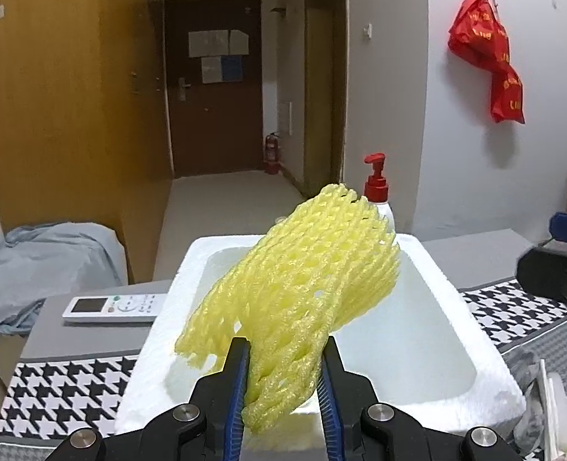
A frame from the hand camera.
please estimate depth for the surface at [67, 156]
3.7 feet
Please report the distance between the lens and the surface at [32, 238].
3.7 feet
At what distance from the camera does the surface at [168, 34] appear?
10.2 feet
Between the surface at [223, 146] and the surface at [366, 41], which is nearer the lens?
the surface at [366, 41]
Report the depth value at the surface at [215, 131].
12.1 feet
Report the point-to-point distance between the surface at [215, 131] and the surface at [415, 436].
12.7 feet
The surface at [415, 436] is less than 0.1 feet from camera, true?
no
